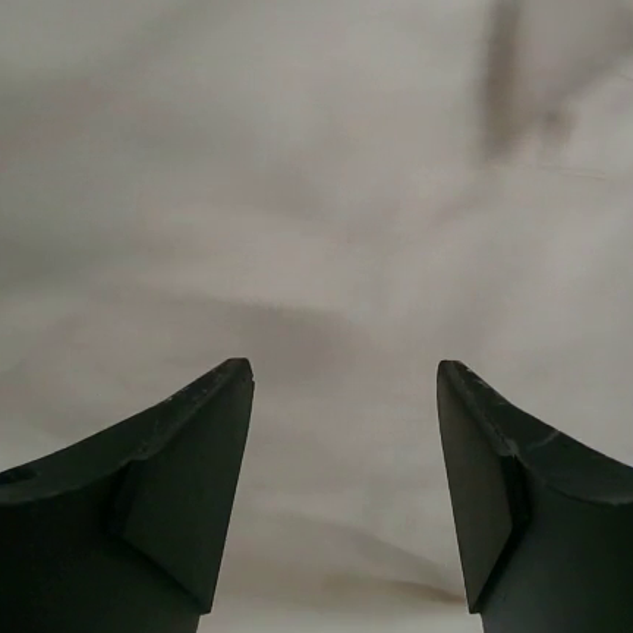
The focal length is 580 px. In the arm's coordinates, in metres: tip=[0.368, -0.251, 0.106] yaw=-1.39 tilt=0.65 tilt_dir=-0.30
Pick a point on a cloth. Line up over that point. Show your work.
Cloth: pixel (343, 169)
Where the gripper would land: (298, 300)
Gap right in the image ≈ 0.021 m
Gap up in the image ≈ 0.045 m
Image right, in the arm's axes = (cos(yaw), sin(yaw)) = (cos(-1.39), sin(-1.39)) = (0.180, -0.984)
Image up, in the arm's axes = (-sin(yaw), cos(yaw)) = (0.984, 0.180)
Move = gap right × image right + gap up × image up = 0.021 × (0.180, -0.984) + 0.045 × (0.984, 0.180) = (0.048, -0.013) m
Goal = tip + move = (0.368, -0.251) + (0.048, -0.013) = (0.416, -0.264) m
Length of the move = √(0.048² + (-0.013)²) = 0.050 m
Already lined up (within 0.02 m)? 0.050 ≥ 0.02, so no
